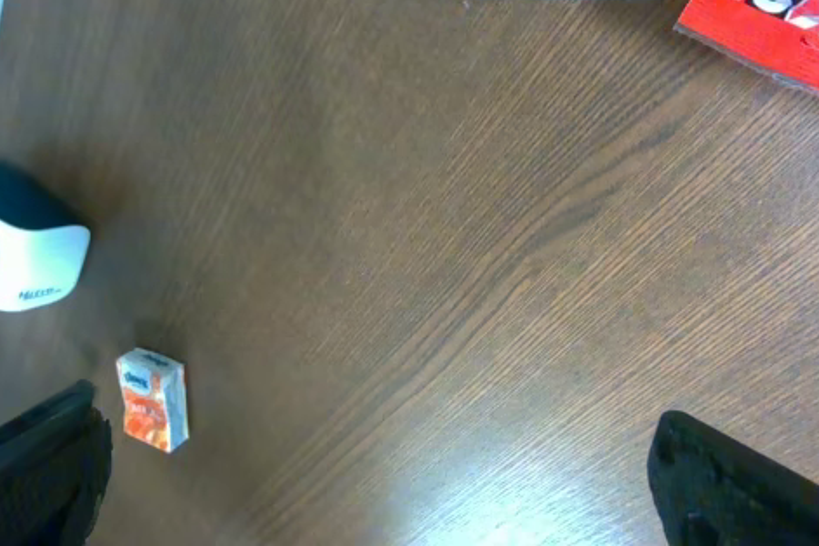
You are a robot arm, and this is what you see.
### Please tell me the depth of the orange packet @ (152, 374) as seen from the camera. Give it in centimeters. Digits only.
45.1

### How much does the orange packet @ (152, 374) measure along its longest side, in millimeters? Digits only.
85

